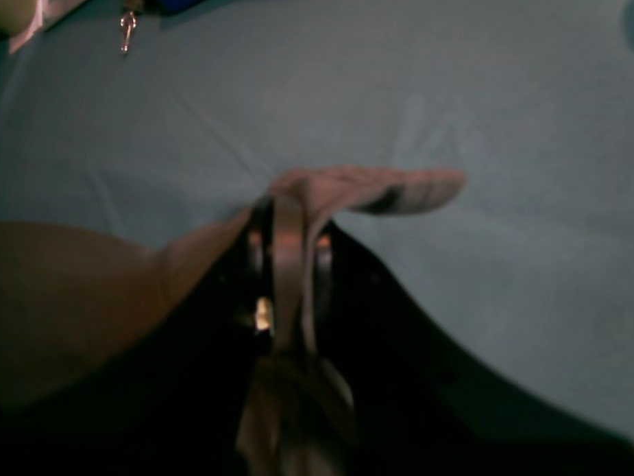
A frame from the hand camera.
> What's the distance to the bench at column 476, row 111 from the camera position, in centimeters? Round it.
About 22 cm.
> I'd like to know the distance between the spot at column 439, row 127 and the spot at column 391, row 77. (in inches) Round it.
About 2 in.
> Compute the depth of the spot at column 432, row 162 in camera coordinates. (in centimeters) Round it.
About 23 cm.
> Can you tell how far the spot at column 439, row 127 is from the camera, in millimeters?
About 230 mm.
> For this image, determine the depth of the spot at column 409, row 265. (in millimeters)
About 220 mm.
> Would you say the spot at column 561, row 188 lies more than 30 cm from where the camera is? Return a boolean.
False
